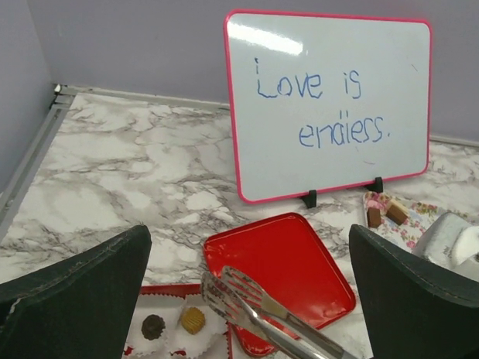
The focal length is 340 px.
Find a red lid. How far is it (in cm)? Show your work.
Position in the image: (274, 247)
Endpoints: (229, 230), (354, 295)
Apparent span = sqrt((354 - 229)**2 + (295 - 230)**2) = 141 px
Real span ~ 21.3 cm
Depth = focal length * real span / apparent span = 340 * 21.3 / 141 = 51.4 cm
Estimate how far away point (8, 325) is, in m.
0.065
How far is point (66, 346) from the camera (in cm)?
8.5
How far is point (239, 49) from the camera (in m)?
0.505
